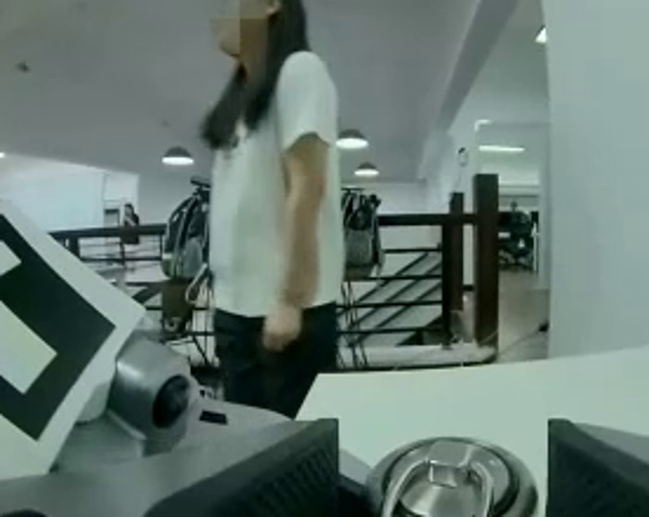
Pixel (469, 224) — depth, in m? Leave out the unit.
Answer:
2.17
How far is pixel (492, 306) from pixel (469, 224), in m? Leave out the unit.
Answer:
0.59
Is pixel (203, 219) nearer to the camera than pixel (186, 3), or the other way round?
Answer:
pixel (203, 219)
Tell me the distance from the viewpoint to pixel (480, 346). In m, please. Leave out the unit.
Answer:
2.27
